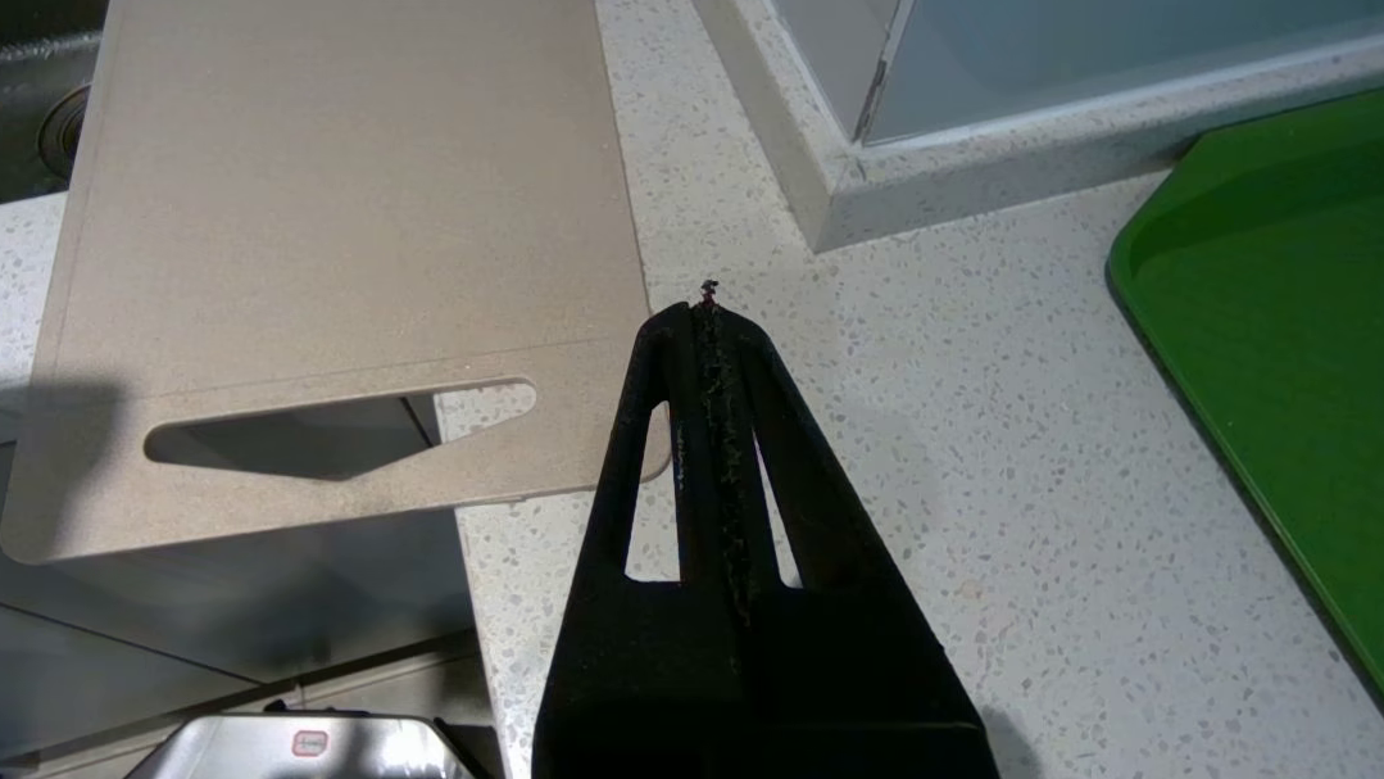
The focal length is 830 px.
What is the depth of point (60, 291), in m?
0.348
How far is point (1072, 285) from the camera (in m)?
0.345
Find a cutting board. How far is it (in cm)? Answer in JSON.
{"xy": [346, 238], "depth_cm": 35.7}
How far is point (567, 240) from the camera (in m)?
0.355
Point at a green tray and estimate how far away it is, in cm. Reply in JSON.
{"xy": [1276, 250], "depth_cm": 35.1}
